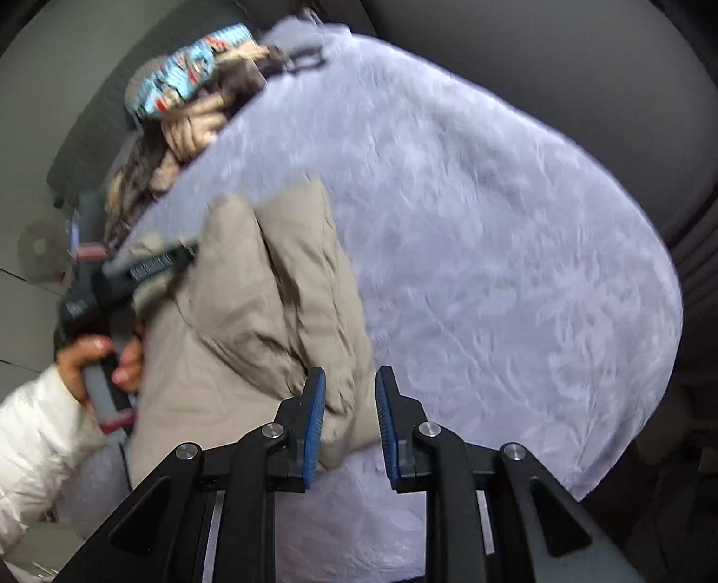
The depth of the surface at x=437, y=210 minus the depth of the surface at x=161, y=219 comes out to -26.8 centimetres.
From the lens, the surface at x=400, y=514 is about 17.4 centimetres away.
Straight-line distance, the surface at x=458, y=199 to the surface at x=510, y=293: 10.2 centimetres.
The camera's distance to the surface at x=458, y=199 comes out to 25.0 centimetres.
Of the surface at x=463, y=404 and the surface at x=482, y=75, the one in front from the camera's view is the surface at x=463, y=404.
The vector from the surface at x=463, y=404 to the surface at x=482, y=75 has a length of 43.8 centimetres.
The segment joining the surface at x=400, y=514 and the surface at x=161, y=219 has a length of 68.8 centimetres.
